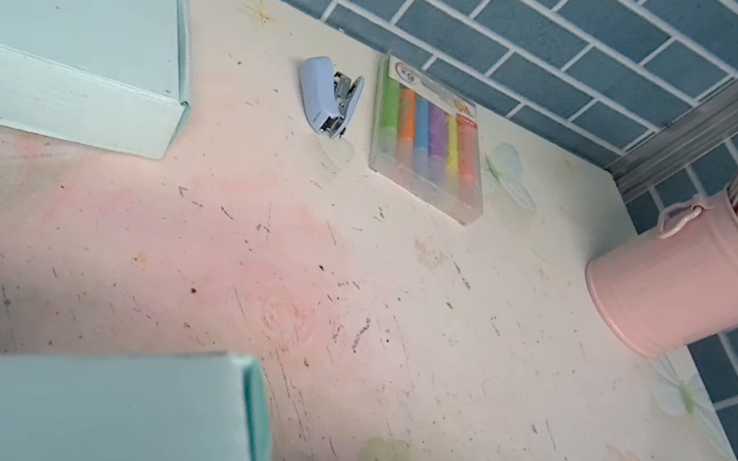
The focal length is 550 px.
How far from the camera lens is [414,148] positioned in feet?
1.555

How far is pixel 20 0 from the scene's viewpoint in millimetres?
258

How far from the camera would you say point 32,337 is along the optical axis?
22.0cm

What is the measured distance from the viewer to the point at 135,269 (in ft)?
0.890

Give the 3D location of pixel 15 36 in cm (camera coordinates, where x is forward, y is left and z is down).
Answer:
(24.4, 17.8, -9.3)

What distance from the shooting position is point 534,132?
2.403 feet

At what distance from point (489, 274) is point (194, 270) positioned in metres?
0.259

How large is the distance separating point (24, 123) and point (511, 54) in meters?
0.510

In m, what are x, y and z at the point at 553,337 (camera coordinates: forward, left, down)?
(0.486, -0.135, 0.079)

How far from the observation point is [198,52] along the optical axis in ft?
1.296

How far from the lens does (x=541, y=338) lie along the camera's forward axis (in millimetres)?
475

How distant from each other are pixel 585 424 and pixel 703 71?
417 mm

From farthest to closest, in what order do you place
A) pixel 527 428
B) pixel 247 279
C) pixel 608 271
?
pixel 608 271 → pixel 527 428 → pixel 247 279

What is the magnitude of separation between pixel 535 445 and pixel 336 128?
24.5 cm

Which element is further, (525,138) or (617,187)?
(617,187)

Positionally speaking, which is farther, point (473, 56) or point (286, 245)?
point (473, 56)

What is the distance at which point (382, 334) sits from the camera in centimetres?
36.5

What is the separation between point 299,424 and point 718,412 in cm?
51.4

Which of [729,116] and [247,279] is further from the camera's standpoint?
[729,116]

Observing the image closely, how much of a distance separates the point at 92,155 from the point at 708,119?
677mm

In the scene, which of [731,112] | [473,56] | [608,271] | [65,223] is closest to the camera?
[65,223]

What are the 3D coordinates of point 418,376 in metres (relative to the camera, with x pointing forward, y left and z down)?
(0.367, -0.026, 0.086)

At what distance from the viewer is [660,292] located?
52.0 cm
